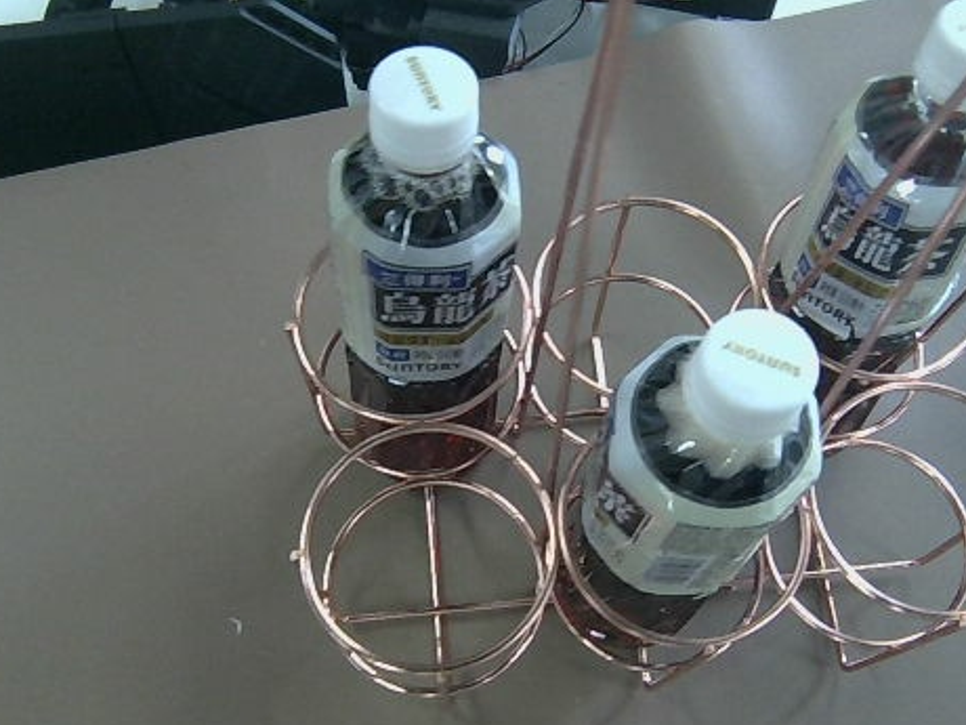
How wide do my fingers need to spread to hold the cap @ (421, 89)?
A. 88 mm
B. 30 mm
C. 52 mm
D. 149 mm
B.
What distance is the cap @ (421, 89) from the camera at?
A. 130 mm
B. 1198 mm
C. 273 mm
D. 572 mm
C.
